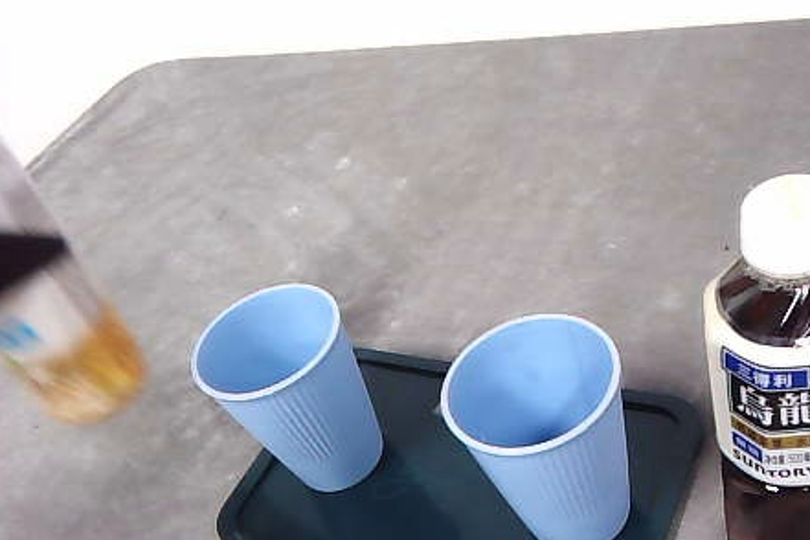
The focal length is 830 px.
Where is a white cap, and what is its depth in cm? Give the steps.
Position in the image: (796, 213)
Opposite edges: (792, 175), (792, 278)
Apparent size = 278 - 175 = 103 px
Physical size ≈ 3.3 cm
Depth = focal length * physical size / apparent size = 830 * 3.3 / 103 = 26.6 cm
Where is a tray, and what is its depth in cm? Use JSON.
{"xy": [425, 539], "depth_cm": 45.7}
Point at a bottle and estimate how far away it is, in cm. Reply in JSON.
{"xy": [799, 313], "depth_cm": 26.0}
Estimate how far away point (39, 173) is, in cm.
89.4
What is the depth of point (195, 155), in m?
0.826
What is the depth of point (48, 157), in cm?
91.6
